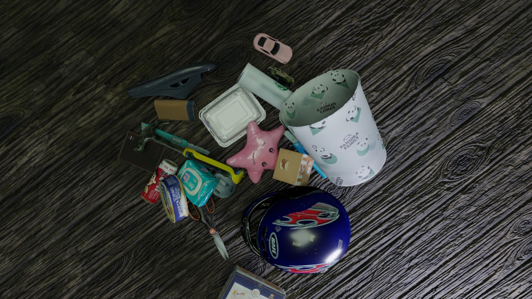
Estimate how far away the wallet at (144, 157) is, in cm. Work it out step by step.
Opposite edges: (122, 144), (161, 160)
Physical size across the view: about 12.8 cm
Size in the image = sqrt((161 - 122)^2 + (160 - 144)^2) = 42 px
Focal length: about 380 px
Depth = focal length * physical size / size in the image = 380 * 12.8 / 42 = 115.8 cm
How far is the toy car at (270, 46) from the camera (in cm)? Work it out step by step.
Opposite edges: (254, 38), (291, 58)
Physical size across the view: about 12.4 cm
Size in the image = sqrt((291 - 254)^2 + (58 - 38)^2) = 42 px
Depth = focal length * physical size / size in the image = 380 * 12.4 / 42 = 112.2 cm
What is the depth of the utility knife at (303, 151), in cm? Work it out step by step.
Opposite edges: (285, 131), (325, 178)
Physical size across the view: about 19.1 cm
Size in the image = sqrt((325 - 285)^2 + (178 - 131)^2) = 62 px
Depth = focal length * physical size / size in the image = 380 * 19.1 / 62 = 117.1 cm
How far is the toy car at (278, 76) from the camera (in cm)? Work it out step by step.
Opposite edges: (267, 67), (293, 85)
Physical size across the view: about 9.2 cm
Size in the image = sqrt((293 - 267)^2 + (85 - 67)^2) = 32 px
Depth = focal length * physical size / size in the image = 380 * 9.2 / 32 = 109.2 cm
